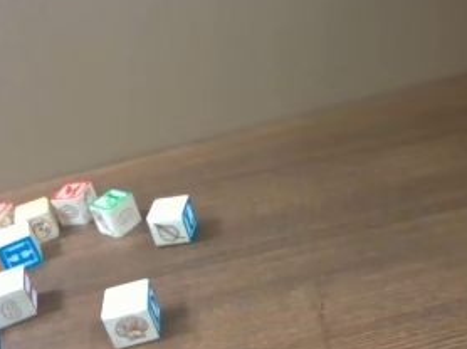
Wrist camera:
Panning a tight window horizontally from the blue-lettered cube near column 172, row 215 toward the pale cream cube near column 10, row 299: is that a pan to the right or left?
left
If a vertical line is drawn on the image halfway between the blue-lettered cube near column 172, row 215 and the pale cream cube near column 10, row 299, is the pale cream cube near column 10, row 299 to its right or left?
left
